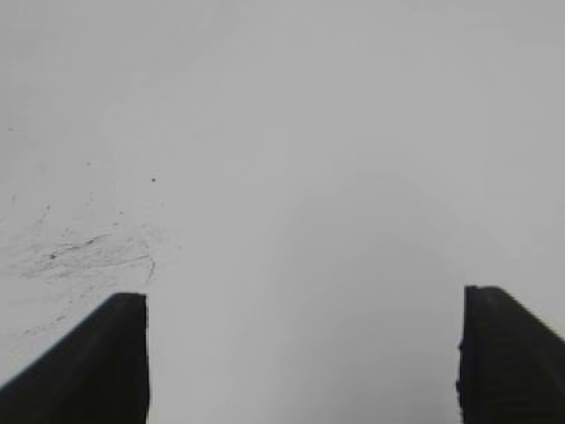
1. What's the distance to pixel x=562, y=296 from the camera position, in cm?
Approximately 38.1 cm.
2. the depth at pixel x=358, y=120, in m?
Approximately 0.463 m.
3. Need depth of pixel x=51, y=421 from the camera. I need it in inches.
Approximately 3.2 in.
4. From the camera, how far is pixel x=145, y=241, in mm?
Approximately 410 mm.
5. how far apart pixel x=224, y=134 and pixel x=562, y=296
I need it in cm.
Approximately 23.8 cm.
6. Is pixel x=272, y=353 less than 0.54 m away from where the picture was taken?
Yep.
